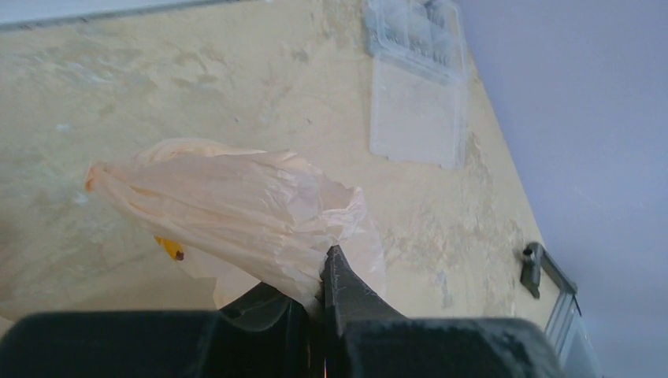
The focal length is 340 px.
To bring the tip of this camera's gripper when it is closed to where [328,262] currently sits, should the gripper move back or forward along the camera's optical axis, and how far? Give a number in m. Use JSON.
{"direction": "back", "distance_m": 0.036}

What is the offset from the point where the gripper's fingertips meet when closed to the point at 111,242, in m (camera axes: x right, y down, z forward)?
(-0.162, 0.014, 0.102)

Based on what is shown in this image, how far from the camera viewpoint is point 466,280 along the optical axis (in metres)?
0.527

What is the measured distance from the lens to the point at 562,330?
2.305 ft

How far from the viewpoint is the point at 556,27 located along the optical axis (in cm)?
55.9

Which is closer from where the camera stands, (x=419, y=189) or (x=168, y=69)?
(x=168, y=69)

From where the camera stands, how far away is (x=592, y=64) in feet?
1.804

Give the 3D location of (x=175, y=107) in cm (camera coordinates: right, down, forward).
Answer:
(-14.3, -7.4, 29.3)

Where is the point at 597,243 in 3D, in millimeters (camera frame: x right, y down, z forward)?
(518, 104, 671)

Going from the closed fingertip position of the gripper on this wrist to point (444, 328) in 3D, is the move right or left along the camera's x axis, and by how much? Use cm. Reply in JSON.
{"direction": "right", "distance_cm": 1.8}

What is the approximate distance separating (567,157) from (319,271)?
2.259 feet

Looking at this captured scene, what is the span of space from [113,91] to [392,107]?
0.332 meters

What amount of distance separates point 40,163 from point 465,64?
638 mm

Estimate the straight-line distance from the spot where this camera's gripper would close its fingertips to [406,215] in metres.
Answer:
0.327

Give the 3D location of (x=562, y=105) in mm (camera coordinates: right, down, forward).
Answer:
(402, -157, 604)

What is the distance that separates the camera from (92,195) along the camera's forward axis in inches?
9.72

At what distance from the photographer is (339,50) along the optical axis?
428 millimetres

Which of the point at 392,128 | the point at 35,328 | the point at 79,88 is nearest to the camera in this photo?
the point at 35,328

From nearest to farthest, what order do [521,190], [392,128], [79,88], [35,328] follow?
[35,328], [79,88], [392,128], [521,190]

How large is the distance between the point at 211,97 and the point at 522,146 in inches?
24.09

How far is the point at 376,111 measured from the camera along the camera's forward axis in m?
0.453

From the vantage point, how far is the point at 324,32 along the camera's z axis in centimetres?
41.7

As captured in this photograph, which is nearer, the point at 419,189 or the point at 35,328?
the point at 35,328

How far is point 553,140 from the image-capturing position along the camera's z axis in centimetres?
63.8

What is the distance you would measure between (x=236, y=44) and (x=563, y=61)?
21.49 inches

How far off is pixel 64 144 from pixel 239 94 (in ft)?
0.490

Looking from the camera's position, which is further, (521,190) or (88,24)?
(521,190)
